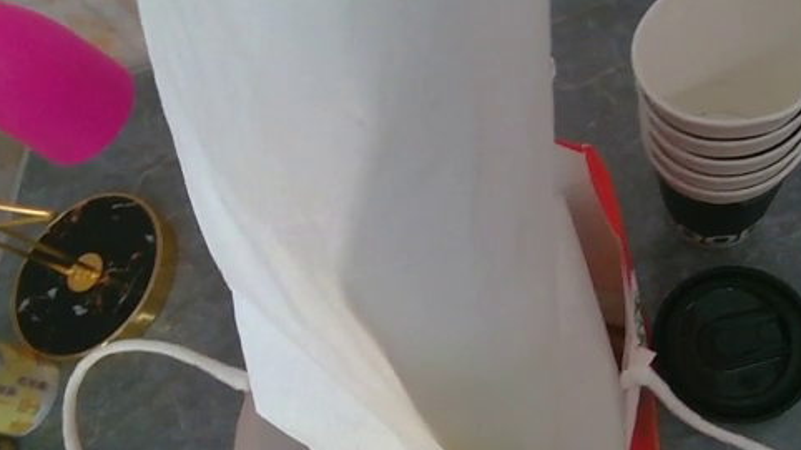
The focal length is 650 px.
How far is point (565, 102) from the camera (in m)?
0.522
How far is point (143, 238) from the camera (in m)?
0.561
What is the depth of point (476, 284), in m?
0.081
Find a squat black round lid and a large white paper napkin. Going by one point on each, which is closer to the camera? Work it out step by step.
Squat black round lid: at (737, 342), depth ~ 35.3 cm
Large white paper napkin: at (358, 115), depth ~ 7.3 cm
Depths: 7.3 < 35.3
Closer: large white paper napkin
